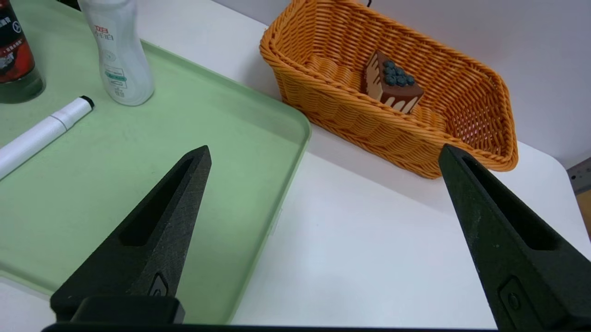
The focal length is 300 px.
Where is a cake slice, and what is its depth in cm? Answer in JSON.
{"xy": [388, 84], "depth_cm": 36.6}
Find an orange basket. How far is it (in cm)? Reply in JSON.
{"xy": [321, 40], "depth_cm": 43.4}
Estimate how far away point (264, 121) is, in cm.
35.4
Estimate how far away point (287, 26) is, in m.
0.341
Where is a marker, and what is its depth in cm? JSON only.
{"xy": [35, 139], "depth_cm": 25.3}
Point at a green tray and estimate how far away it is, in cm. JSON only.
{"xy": [72, 192], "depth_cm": 25.1}
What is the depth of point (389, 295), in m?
0.278
